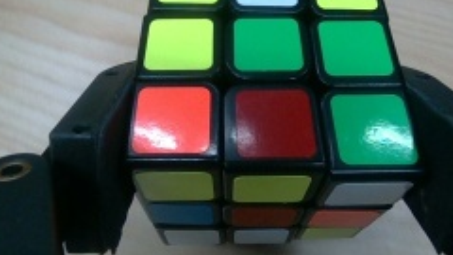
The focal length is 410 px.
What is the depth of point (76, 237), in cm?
7.1
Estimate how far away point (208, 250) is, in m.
0.141
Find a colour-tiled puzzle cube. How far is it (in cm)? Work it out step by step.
Position in the image: (272, 155)
Opposite edges: (134, 102), (404, 102)
Size in the image = 404 − 134 = 270 px
Physical size ≈ 4.9 cm
Depth = focal length × physical size / size in the image = 410 × 4.9 / 270 = 7.4 cm
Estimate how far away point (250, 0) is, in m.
0.085
